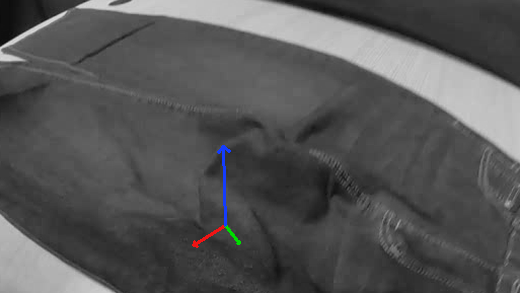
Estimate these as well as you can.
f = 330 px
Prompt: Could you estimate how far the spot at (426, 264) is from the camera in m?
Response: Around 0.203m.

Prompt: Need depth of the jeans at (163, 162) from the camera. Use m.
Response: Around 0.271m.

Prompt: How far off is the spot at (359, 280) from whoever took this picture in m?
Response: Around 0.195m.

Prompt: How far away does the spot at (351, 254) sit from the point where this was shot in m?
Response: Around 0.211m.

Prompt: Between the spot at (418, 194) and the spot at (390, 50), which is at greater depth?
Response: The spot at (390, 50).

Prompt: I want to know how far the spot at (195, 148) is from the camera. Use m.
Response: Around 0.283m.

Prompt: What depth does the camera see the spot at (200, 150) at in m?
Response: Around 0.281m.

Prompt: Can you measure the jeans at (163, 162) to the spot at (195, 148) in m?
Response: Around 0.032m.

